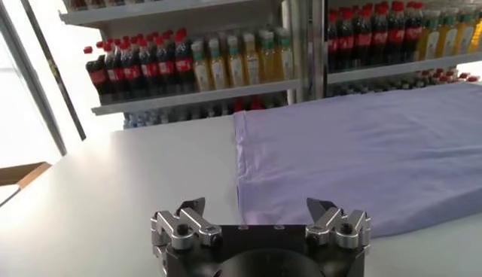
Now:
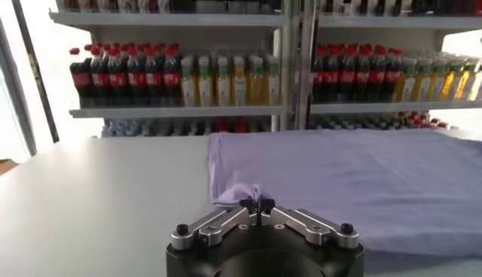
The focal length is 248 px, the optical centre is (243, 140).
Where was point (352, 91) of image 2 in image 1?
[369, 55]
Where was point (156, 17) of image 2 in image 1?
[160, 4]
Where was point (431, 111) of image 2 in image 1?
[459, 66]
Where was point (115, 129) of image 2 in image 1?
[135, 121]
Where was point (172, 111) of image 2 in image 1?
[188, 98]
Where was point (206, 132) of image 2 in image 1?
[224, 114]
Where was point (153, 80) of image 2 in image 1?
[166, 69]
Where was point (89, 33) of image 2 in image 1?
[98, 30]
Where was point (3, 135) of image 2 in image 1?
[36, 140]
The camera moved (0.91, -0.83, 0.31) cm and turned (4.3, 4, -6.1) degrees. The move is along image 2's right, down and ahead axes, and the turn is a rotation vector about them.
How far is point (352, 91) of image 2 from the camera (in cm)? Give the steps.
Match in image 1: (369, 55)
Lens distortion: small
With the camera's turn undone = (369, 55) rotated by (-4.3, -4, 6.1) degrees = (353, 90)
Shift in x = 353 - 352 = 1 px, too small to triangulate
Depth ≈ 112.6 cm
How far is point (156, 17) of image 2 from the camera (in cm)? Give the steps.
Match in image 1: (160, 4)
Lens distortion: small
With the camera's turn undone = (160, 4) rotated by (-4.3, -4, 6.1) degrees = (158, 16)
Shift in x = 158 - 156 = 2 px, too small to triangulate
Depth ≈ 92.9 cm
